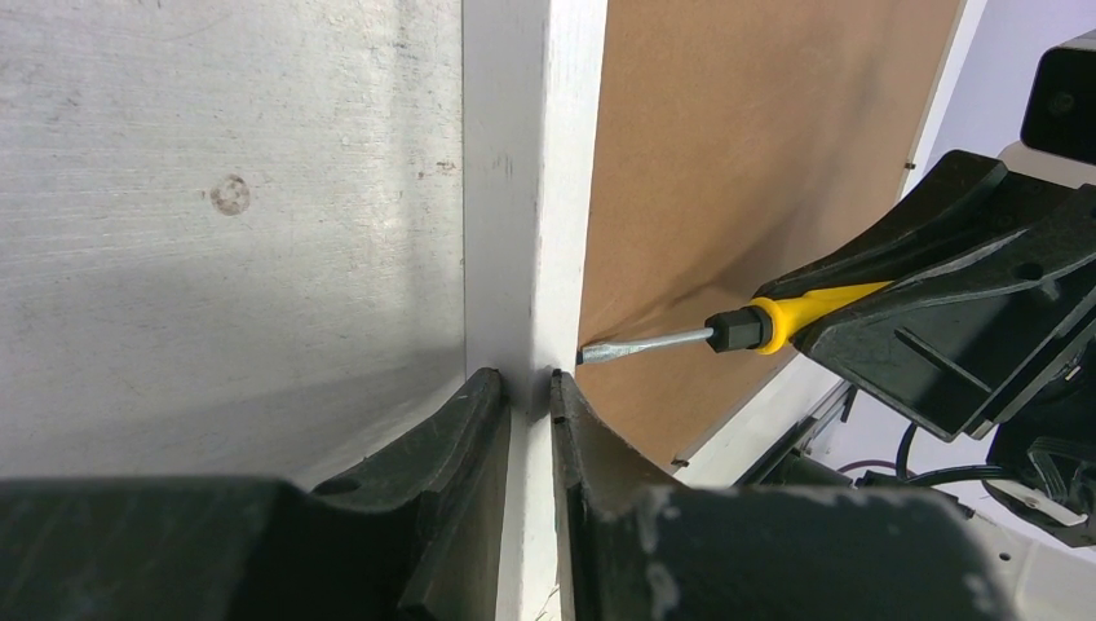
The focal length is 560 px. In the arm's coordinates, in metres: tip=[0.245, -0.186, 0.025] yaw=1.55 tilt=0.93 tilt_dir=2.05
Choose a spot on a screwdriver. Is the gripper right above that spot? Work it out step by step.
Screwdriver: at (759, 326)
Spot straight below the gripper: (525, 381)
Gap right in the image ≈ 0.090 m
Gap up in the image ≈ -0.010 m (as if seen from straight overhead; perspective puts the point's pixel above the landing spot)
Image right, in the arm's axes = (cos(yaw), sin(yaw)) = (cos(1.55), sin(1.55)) = (0.021, 1.000)
Image up, in the arm's axes = (-sin(yaw), cos(yaw)) = (-1.000, 0.021)
Move = gap right × image right + gap up × image up = 0.090 × (0.021, 1.000) + (-0.010) × (-1.000, 0.021) = (0.012, 0.090) m
Goal = tip + move = (0.245, -0.186) + (0.012, 0.090) = (0.257, -0.096) m
Length of the move = √(0.012² + 0.090²) = 0.091 m
Lined up (within 0.02 m)? 0.091 ≥ 0.02, so no
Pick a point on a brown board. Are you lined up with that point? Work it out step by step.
Brown board: at (767, 93)
Spot straight below the gripper: (525, 381)
Gap right in the image ≈ 0.141 m
Gap up in the image ≈ 0.061 m
Image right, in the arm's axes = (cos(yaw), sin(yaw)) = (cos(1.55), sin(1.55)) = (0.021, 1.000)
Image up, in the arm's axes = (-sin(yaw), cos(yaw)) = (-1.000, 0.021)
Move = gap right × image right + gap up × image up = 0.141 × (0.021, 1.000) + 0.061 × (-1.000, 0.021) = (-0.058, 0.142) m
Goal = tip + move = (0.245, -0.186) + (-0.058, 0.142) = (0.187, -0.044) m
Length of the move = √((-0.058)² + 0.142²) = 0.153 m
Lined up (within 0.02 m)? 0.153 ≥ 0.02, so no
